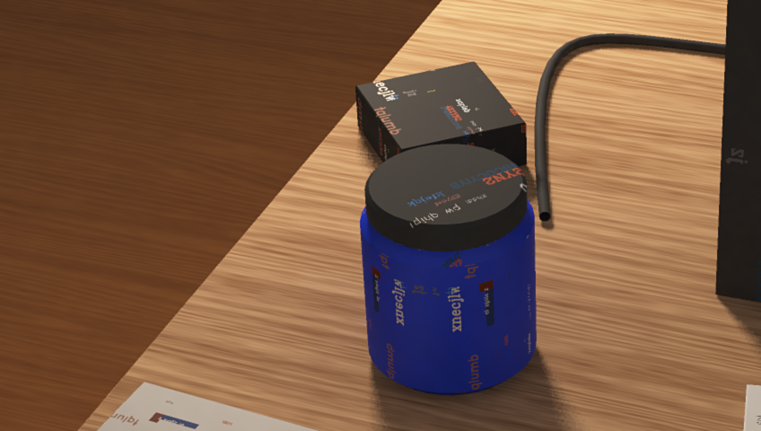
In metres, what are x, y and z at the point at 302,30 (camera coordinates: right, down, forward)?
(-0.117, -0.278, 3.144)

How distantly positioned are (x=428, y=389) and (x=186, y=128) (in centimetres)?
193.4

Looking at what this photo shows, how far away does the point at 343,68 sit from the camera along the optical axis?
119.45 inches

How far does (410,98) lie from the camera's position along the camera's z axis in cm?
120.9

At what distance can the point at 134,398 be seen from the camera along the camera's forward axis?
93.0 cm

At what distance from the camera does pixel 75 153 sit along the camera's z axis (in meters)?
2.868

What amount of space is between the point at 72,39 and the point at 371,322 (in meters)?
2.215

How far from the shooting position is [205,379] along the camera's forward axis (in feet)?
3.401

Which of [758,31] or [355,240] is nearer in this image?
[758,31]

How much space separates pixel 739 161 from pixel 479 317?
15.6 centimetres

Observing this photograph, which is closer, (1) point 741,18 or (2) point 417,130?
(1) point 741,18

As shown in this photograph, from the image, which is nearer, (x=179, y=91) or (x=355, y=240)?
(x=355, y=240)

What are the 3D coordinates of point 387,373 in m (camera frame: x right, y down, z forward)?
(0.003, 0.077, 1.019)

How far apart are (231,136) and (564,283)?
1.823 meters

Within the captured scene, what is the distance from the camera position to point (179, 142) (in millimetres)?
2878

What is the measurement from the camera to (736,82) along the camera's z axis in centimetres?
100.6

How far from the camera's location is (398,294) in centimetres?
98.5
